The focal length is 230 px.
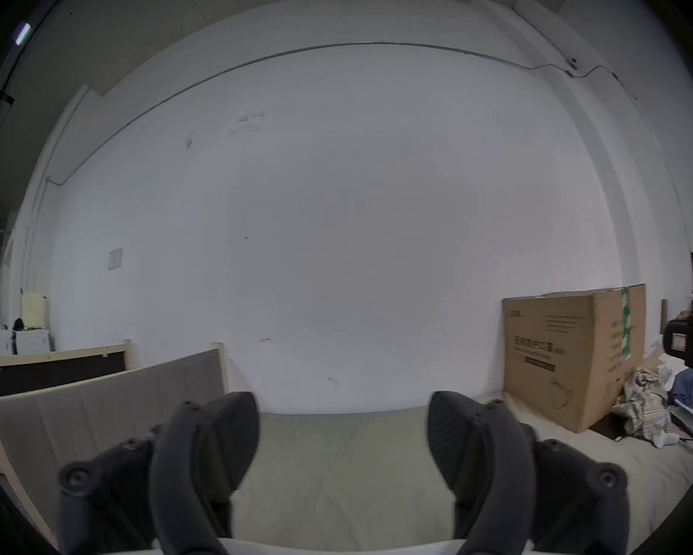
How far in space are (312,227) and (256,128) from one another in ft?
2.794

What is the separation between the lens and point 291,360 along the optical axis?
3.570 feet

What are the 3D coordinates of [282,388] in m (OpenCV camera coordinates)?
(-0.328, 0.567, 1.073)

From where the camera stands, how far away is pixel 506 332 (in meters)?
1.014

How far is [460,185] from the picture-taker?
1.123m

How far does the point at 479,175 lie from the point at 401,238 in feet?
2.072

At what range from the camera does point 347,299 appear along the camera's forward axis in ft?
3.620

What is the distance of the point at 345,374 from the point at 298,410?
1.051ft

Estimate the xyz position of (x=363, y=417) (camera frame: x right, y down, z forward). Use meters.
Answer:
(0.084, 0.653, 0.963)

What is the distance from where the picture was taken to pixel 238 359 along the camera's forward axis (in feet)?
3.623

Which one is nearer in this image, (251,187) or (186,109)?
(251,187)

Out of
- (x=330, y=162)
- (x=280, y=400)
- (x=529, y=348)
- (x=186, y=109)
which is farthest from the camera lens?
(x=186, y=109)

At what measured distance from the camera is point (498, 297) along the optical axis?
105.0 cm

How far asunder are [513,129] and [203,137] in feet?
7.211

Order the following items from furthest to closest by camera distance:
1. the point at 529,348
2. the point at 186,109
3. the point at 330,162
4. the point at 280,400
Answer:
the point at 186,109, the point at 330,162, the point at 280,400, the point at 529,348

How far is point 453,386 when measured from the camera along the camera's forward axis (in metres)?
1.019

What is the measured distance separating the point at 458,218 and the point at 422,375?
818 millimetres

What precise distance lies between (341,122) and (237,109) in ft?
2.721

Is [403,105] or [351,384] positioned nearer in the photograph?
[351,384]

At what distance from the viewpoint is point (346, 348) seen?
107.8 centimetres

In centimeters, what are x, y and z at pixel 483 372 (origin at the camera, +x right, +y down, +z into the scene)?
(72.0, 48.5, 101.5)

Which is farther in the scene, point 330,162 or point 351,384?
point 330,162

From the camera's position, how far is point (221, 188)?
1.231 m
